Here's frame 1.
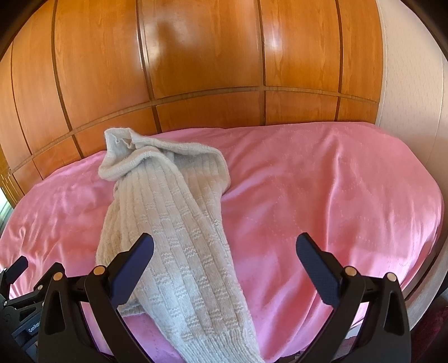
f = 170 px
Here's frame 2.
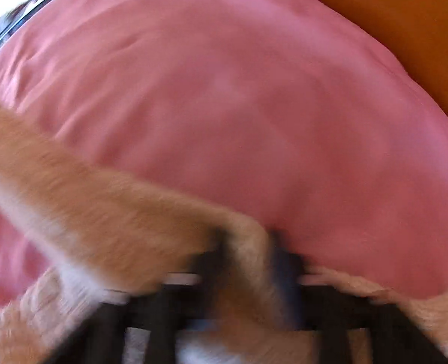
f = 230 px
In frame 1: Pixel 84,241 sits 265 mm from the camera.
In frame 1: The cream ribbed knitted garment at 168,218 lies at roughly 220 mm from the camera.
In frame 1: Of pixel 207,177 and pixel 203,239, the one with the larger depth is pixel 207,177.
